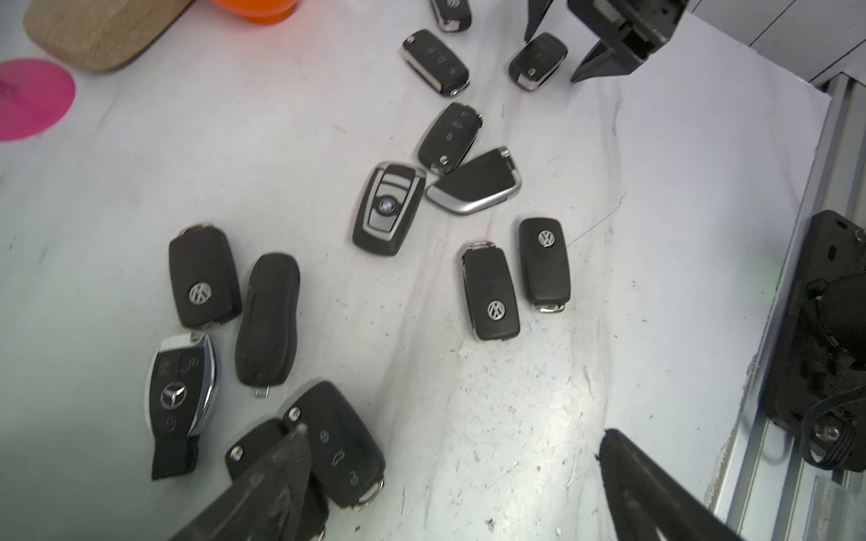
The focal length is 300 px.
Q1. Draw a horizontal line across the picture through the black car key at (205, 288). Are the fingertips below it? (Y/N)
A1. Y.

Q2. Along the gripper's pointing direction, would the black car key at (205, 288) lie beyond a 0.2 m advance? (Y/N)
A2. N.

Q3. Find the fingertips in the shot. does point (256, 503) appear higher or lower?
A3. Lower.

